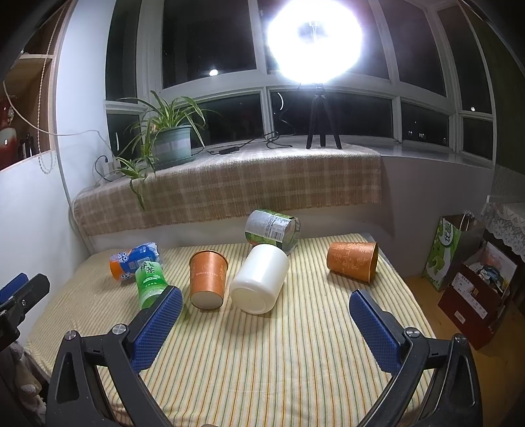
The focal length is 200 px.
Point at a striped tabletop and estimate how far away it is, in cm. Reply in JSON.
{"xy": [279, 361], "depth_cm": 21.6}
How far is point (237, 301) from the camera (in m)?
0.284
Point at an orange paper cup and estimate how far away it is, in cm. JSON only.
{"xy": [207, 279], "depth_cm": 29.6}
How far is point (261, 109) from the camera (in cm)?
104.2
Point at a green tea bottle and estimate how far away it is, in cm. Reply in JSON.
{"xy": [149, 284], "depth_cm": 27.4}
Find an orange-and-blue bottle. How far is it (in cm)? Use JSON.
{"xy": [131, 259], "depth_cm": 36.4}
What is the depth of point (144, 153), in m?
0.383
